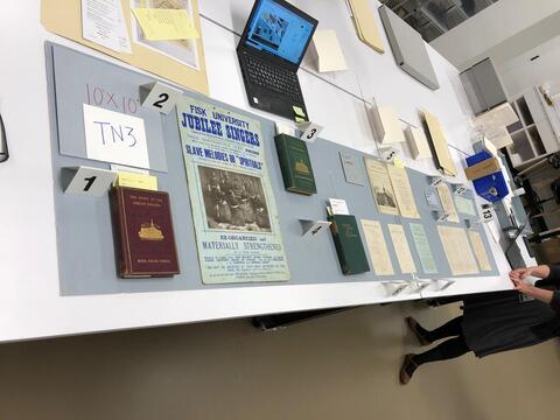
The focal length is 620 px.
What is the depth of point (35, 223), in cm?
110.1
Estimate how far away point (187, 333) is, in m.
1.774
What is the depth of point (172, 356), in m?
1.713
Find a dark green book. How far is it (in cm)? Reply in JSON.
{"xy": [295, 165], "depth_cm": 162.3}
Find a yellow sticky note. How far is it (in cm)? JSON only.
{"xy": [166, 23], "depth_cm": 144.1}
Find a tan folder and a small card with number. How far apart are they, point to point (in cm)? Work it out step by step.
Tan folder: at (440, 145), depth ≈ 258.8 cm
Small card with number: at (90, 181), depth ≈ 115.3 cm
Difference in the image plane ≈ 105.1 cm
Depth difference = 258.8 − 115.3 = 143.5 cm
Distance = √(difference in the image plane² + depth difference²) = √(105.1² + 143.5²) = 177.9 cm
